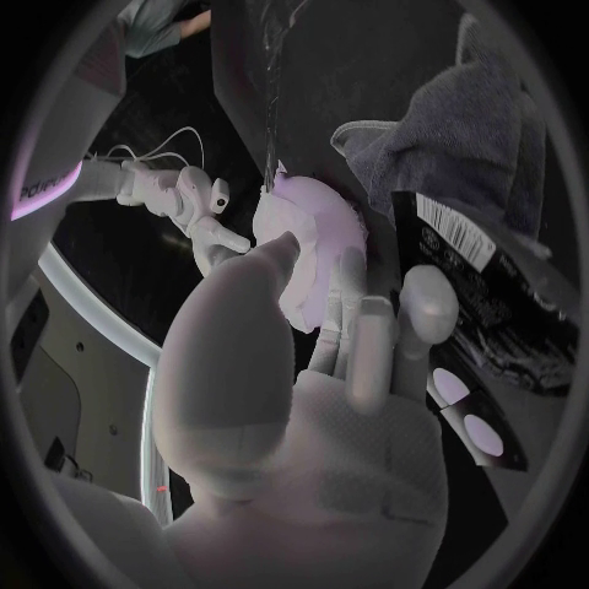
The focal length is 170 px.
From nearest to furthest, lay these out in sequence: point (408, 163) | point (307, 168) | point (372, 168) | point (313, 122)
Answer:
1. point (408, 163)
2. point (372, 168)
3. point (313, 122)
4. point (307, 168)

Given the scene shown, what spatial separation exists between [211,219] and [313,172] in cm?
19.2

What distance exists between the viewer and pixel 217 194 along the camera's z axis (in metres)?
0.277

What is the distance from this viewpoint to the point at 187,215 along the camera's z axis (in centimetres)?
28.6

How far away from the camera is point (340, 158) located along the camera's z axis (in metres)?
0.172

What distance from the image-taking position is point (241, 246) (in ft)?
0.828

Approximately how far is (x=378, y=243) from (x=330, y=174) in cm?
10.3

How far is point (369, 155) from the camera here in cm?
11.3

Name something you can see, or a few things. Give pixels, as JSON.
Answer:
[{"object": "balloon", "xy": [307, 234]}, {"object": "black packet", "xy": [448, 239]}]

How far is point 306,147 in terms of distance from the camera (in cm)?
21.6

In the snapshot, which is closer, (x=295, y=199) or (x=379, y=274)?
(x=295, y=199)

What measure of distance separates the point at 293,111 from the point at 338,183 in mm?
105

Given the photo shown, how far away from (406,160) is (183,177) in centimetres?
36.0

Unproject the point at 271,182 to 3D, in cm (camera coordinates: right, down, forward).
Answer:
(-2.8, -10.5, 17.4)

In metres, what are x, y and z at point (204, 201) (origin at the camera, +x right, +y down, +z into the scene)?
(-0.179, -0.146, 0.277)

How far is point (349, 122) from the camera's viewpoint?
12.7cm

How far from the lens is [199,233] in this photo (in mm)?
275

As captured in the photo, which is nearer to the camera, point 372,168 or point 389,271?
point 372,168
